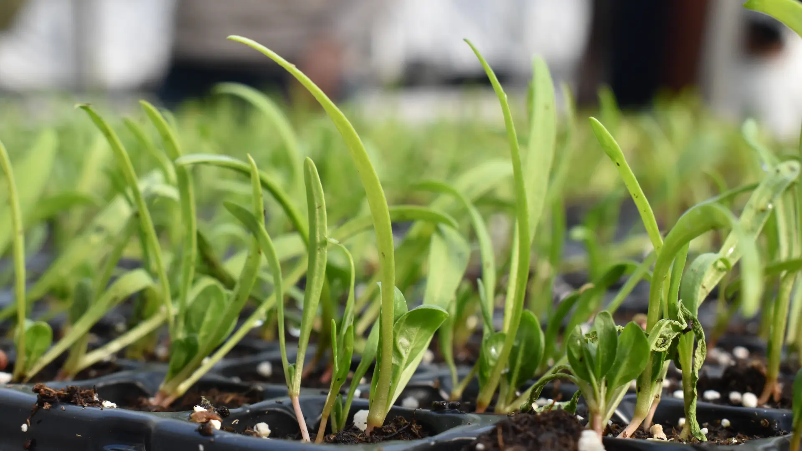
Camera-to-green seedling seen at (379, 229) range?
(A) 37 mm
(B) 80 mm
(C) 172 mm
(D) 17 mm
C
